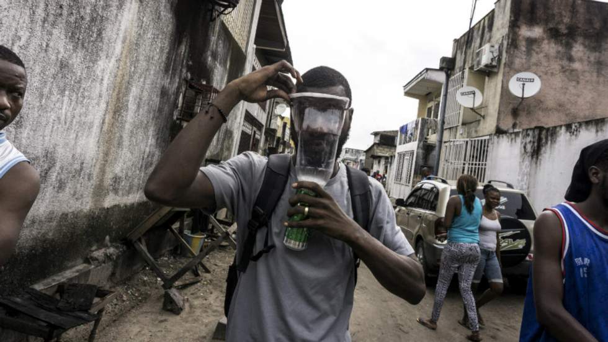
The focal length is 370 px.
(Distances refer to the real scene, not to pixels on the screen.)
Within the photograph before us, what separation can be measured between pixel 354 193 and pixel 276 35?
34.4ft

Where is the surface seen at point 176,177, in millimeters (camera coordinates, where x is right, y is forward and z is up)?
(-412, 1186, -20)

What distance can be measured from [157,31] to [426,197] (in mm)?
4978

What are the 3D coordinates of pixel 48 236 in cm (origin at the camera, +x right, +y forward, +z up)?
(-222, 318, -57)

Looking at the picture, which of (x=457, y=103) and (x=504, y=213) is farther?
(x=457, y=103)

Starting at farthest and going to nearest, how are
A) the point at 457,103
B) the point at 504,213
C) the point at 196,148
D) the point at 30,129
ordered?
the point at 457,103 → the point at 504,213 → the point at 30,129 → the point at 196,148

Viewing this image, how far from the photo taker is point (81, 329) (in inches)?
134

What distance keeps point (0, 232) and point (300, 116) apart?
121 centimetres

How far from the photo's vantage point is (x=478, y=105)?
11992 millimetres

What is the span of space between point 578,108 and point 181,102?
1209cm

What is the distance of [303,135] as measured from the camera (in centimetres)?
128

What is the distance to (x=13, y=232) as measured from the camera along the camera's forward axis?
1437 millimetres

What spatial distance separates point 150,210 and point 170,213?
1.20m

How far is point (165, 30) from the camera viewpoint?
449 cm

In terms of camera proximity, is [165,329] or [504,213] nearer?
[165,329]

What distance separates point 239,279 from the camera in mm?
1389

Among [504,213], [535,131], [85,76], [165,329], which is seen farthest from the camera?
[535,131]

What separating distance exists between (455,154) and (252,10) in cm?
895

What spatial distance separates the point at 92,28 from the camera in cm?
313

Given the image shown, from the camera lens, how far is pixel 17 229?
57.3 inches

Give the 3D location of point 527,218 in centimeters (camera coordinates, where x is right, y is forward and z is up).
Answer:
(349, 575, -75)

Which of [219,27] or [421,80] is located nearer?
[219,27]

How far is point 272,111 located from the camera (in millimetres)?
17125
